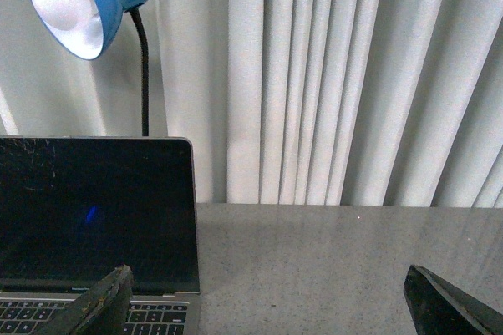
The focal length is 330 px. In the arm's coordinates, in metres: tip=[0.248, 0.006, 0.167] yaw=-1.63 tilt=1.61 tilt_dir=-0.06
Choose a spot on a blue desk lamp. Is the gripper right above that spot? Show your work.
Blue desk lamp: at (81, 22)
Going straight down, the gripper lands: below the picture
Offset right in the picture ≈ -0.175 m
Offset up in the picture ≈ 0.329 m
Picture right, in the arm's axes = (cos(yaw), sin(yaw)) = (cos(-1.63), sin(-1.63)) = (-0.059, -0.998)
Picture up, in the arm's axes = (-sin(yaw), cos(yaw)) = (0.998, -0.059)
Move = offset right × picture right + offset up × picture up = -0.175 × (-0.059, -0.998) + 0.329 × (0.998, -0.059) = (0.339, 0.155) m
New position = tip + move = (0.248, 0.006) + (0.339, 0.155) = (0.587, 0.161) m
Distance to move = √(0.339² + 0.155²) = 0.373 m
Lined up (within 0.02 m)? 0.373 ≥ 0.02, so no
